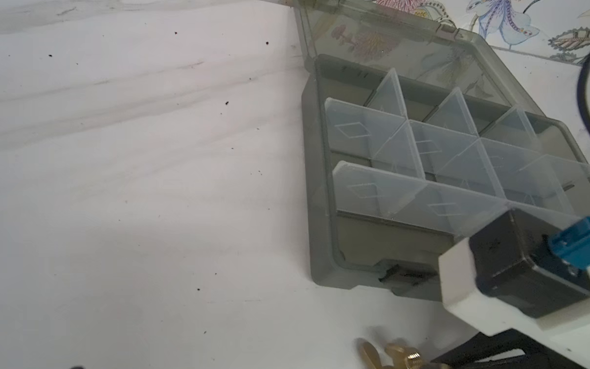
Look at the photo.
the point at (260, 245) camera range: 9.6 inches
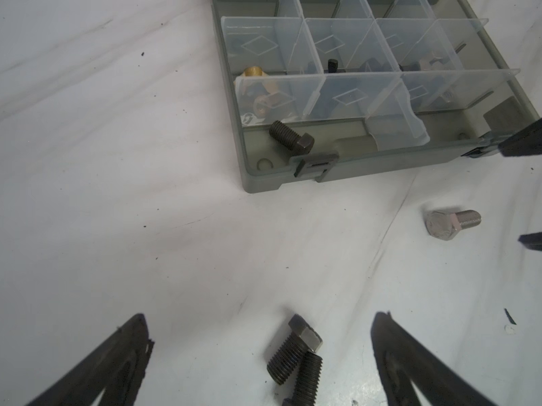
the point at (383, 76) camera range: 7.6 inches
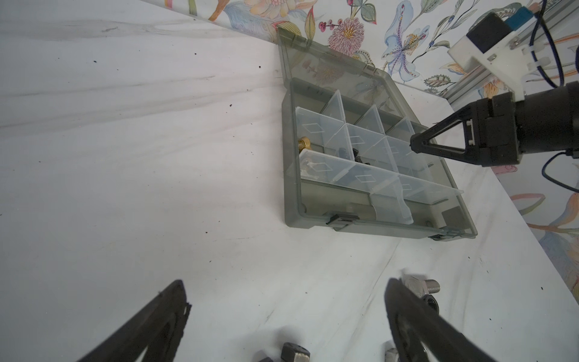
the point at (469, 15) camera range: 18.8 inches
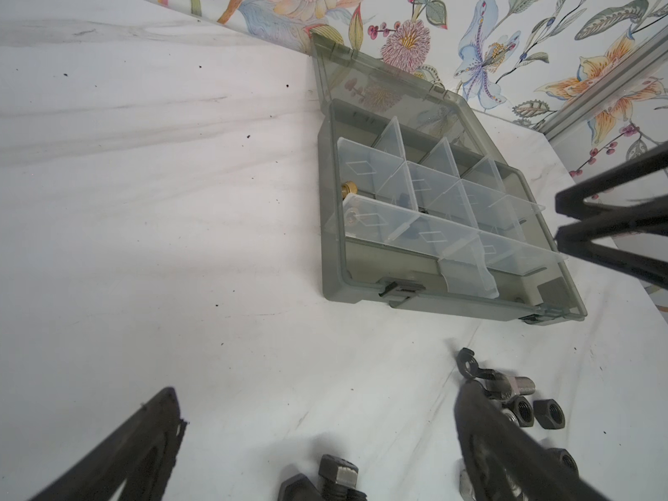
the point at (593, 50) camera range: 21.6 inches
